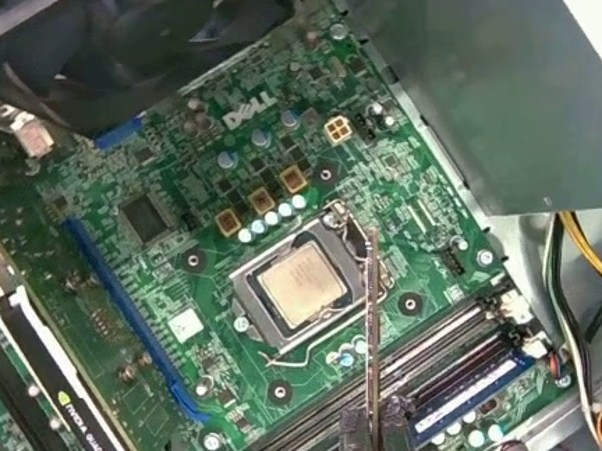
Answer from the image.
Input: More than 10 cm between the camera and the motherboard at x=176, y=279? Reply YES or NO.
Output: YES
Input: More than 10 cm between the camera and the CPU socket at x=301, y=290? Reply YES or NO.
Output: YES
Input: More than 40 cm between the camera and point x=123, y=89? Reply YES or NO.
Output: NO
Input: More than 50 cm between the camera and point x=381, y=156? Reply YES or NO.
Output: NO
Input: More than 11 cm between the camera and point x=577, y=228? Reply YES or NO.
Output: YES
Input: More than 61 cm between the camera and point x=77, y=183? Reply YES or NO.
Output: NO
